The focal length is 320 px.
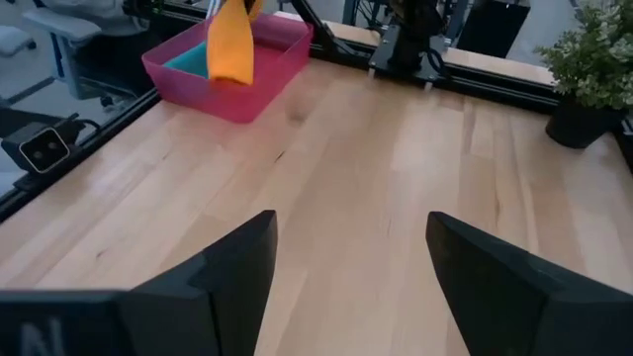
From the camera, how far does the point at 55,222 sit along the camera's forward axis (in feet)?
1.158

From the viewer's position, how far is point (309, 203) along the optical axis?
400 mm

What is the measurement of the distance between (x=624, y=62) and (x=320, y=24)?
0.462 m

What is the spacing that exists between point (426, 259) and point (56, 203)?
431 millimetres

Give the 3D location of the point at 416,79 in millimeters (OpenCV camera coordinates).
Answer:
(192, -186, 596)

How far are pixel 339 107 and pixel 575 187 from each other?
367mm

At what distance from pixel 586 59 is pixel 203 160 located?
51.5 centimetres

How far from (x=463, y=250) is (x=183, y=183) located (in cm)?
38.5

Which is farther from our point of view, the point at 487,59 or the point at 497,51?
the point at 497,51

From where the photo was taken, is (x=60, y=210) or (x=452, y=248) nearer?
(x=452, y=248)

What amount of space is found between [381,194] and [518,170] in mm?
221

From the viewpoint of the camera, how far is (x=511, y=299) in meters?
0.065

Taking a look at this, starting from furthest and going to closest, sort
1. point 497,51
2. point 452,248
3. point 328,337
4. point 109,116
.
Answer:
point 497,51 → point 109,116 → point 328,337 → point 452,248

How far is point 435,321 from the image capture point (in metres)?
0.310

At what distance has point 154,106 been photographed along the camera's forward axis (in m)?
0.518

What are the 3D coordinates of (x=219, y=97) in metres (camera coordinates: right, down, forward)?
(-0.141, -0.121, 0.474)

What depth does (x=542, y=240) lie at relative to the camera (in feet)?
1.261

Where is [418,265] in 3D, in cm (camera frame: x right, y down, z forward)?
(11.5, 9.5, 35.2)

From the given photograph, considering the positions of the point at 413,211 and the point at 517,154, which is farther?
the point at 517,154

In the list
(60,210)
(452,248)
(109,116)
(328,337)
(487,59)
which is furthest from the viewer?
(487,59)

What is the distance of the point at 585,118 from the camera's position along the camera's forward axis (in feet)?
1.483

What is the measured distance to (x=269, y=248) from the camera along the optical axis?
0.309ft

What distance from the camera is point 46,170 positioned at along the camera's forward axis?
1.273 ft
